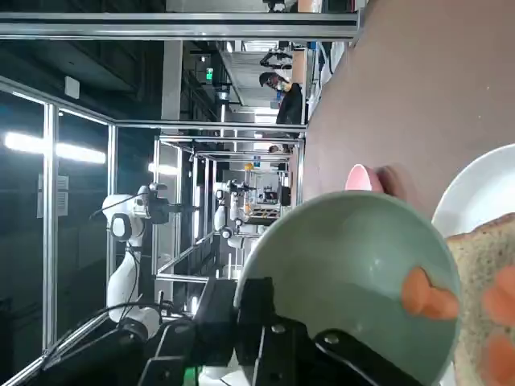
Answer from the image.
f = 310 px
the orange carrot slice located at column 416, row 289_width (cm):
1.3
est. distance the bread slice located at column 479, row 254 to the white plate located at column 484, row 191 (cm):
4.6
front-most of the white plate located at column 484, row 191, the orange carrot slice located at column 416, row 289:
orange carrot slice
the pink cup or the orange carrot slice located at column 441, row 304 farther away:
pink cup
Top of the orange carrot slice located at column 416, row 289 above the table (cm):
7.8
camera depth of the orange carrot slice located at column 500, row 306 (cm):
16.6
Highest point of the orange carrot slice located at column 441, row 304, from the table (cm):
7.1
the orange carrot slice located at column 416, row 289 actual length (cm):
2.5
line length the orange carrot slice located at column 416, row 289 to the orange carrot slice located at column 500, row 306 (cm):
5.0
